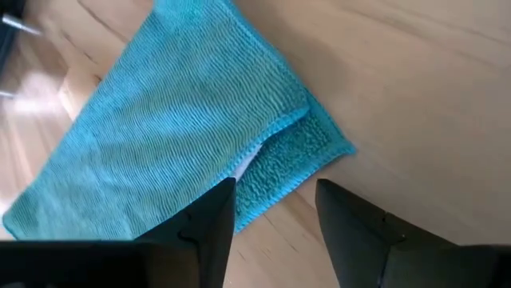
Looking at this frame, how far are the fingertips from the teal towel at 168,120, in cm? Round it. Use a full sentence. The distance separating the teal towel at 168,120 from the fingertips is 9 cm.
